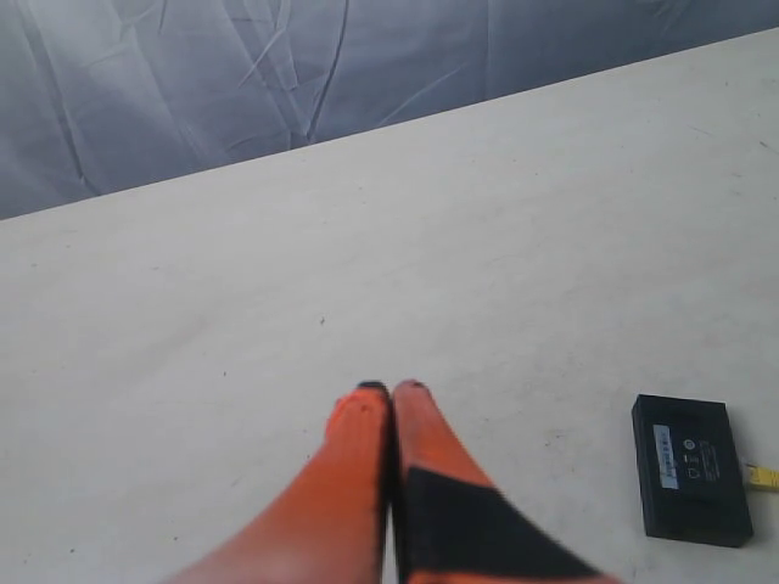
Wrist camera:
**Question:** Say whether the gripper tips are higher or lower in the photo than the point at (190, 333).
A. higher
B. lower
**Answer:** B

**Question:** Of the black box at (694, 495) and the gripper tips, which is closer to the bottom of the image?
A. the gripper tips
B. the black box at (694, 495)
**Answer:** B

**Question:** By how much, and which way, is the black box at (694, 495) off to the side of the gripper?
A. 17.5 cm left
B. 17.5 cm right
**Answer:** B

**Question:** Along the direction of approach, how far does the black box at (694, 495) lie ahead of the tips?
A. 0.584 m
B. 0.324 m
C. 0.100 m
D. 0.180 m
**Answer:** D

